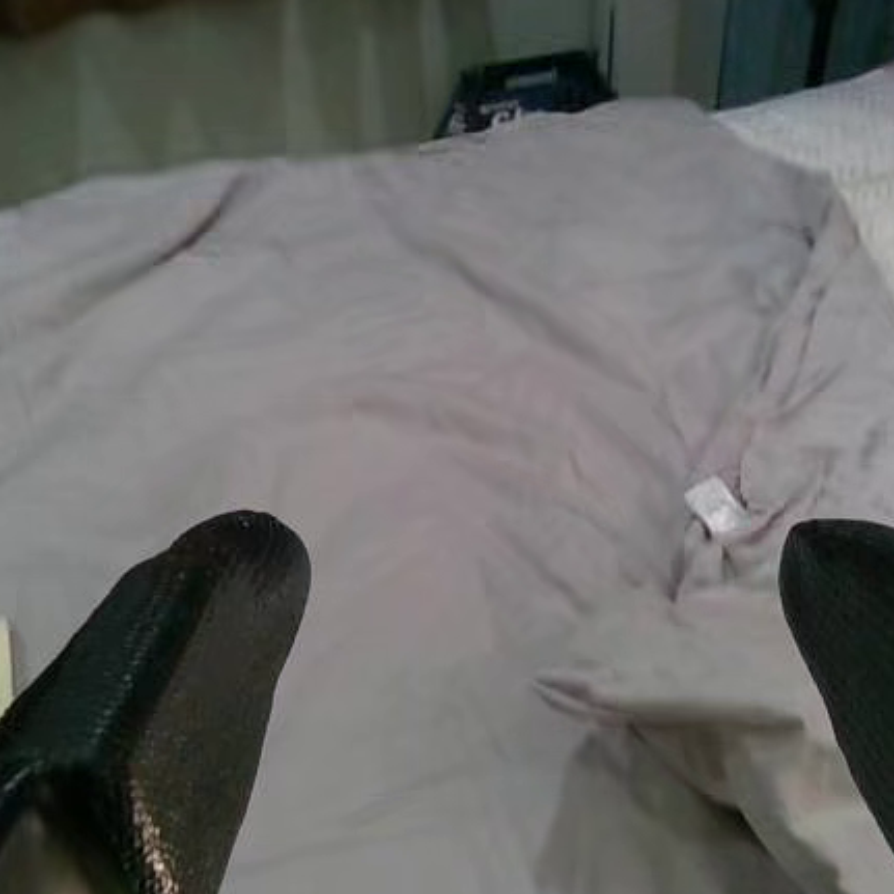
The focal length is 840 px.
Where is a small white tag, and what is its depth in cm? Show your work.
Position in the image: (708, 498)
Opposite edges: (699, 484), (732, 530)
Span in the image = sqrt((732 - 699)**2 + (530 - 484)**2) = 57 px
Physical span ~ 3.2 cm
Depth = focal length * physical span / span in the image = 840 * 3.2 / 57 = 47.2 cm
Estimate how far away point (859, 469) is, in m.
0.506
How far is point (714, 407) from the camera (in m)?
0.586
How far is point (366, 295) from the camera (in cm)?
77.5
